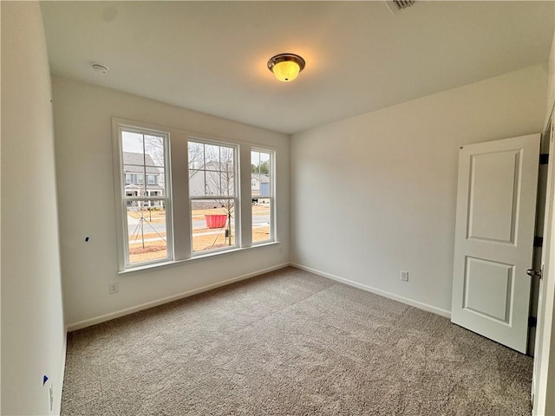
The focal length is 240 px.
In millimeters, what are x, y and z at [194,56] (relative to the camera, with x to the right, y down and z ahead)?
(-697, -1273, 2000)

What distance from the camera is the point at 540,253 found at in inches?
81.6

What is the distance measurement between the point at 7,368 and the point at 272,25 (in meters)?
2.12

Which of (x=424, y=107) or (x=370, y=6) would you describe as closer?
(x=370, y=6)

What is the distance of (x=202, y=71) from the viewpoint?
2234 millimetres

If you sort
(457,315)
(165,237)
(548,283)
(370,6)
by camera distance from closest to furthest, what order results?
(548,283), (370,6), (457,315), (165,237)

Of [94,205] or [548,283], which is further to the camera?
[94,205]

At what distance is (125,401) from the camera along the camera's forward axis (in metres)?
1.64

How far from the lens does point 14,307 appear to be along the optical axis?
81cm

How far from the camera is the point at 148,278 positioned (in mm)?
2945

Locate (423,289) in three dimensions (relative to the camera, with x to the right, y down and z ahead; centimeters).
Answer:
(179, 99, 291)

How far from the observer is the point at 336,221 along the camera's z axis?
12.5 feet

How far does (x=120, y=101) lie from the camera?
268 cm

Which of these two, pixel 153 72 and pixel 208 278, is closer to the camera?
pixel 153 72

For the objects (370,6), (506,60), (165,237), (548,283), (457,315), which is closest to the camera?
(548,283)

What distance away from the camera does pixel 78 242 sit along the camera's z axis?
2461 millimetres

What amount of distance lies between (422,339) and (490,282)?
33.6 inches

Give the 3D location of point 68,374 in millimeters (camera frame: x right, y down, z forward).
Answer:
(-1632, 1301, 1853)

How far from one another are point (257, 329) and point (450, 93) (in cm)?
329

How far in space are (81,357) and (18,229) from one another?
5.93 ft

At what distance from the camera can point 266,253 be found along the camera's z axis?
167 inches

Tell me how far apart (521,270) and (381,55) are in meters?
2.25

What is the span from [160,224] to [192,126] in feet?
4.61
